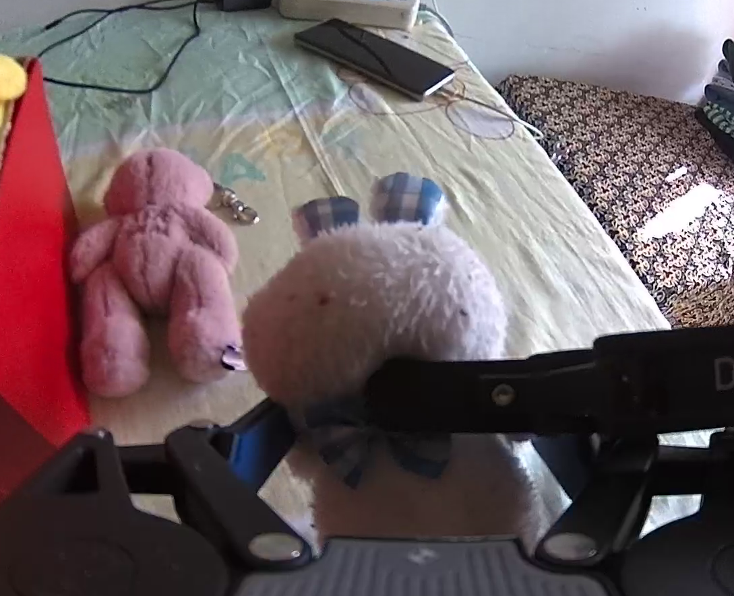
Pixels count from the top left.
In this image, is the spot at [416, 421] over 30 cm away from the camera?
no
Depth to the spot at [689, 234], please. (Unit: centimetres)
59.8 cm
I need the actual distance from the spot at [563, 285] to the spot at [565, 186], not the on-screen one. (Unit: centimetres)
11.7 cm
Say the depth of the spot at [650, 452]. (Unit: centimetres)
8.4 cm
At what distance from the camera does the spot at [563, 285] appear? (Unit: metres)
0.332 m
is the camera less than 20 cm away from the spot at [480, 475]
yes
